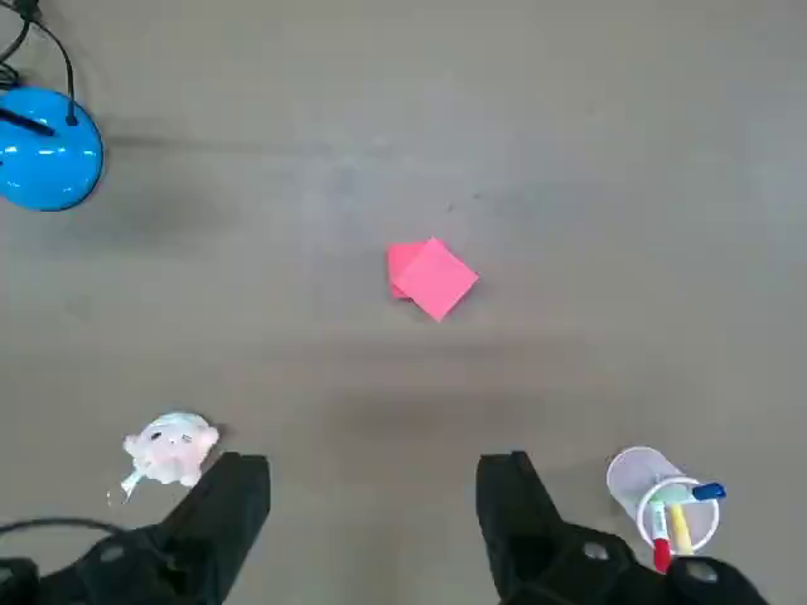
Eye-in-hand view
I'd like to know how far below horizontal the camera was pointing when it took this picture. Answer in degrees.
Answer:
approx. 84 degrees
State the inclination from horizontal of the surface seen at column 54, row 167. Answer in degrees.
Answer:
approx. 8 degrees
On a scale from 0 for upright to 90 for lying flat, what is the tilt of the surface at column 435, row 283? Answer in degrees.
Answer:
approx. 89 degrees
